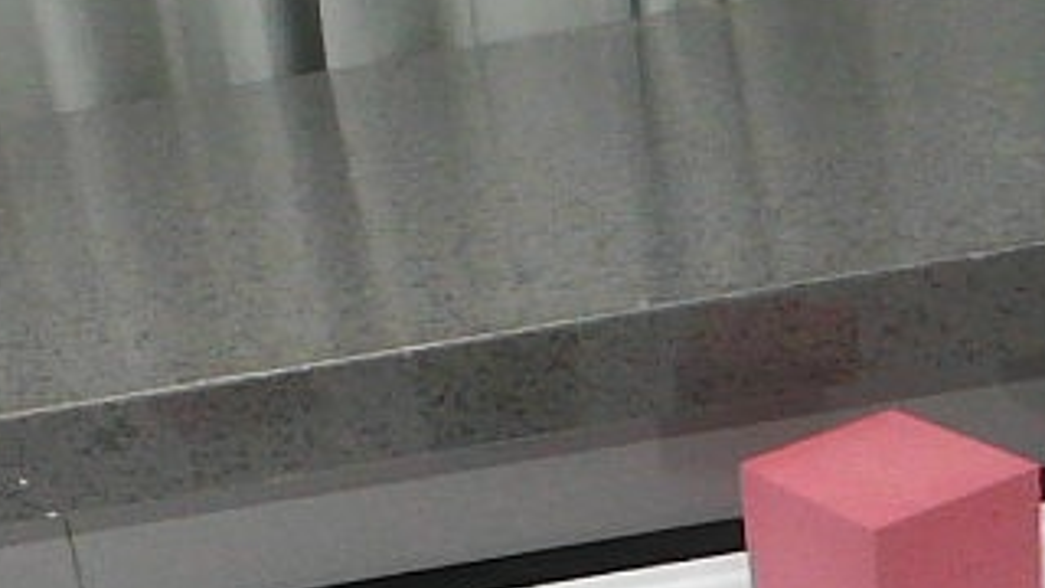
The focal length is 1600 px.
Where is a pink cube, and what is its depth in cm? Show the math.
Location: (893, 527)
Endpoints: (754, 574), (1039, 543)
Apparent span = sqrt((1039 - 754)**2 + (574 - 543)**2) = 287 px
True span ~ 8.2 cm
Distance = focal length * true span / apparent span = 1600 * 8.2 / 287 = 45.7 cm
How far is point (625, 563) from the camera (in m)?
0.575
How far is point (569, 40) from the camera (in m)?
1.076
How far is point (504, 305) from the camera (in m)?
0.555
